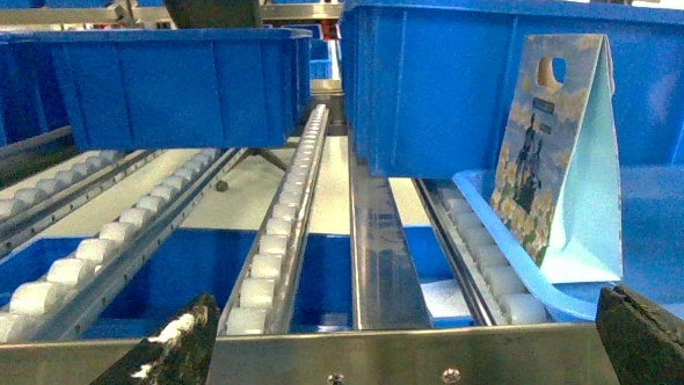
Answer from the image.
Question: How much do the fingers need to go left or right to get in line with the roller lanes at column 281, row 227?
Answer: left by 87 millimetres

Question: The roller lanes at column 281, row 227 is how far from the camera?
Answer: 409 millimetres

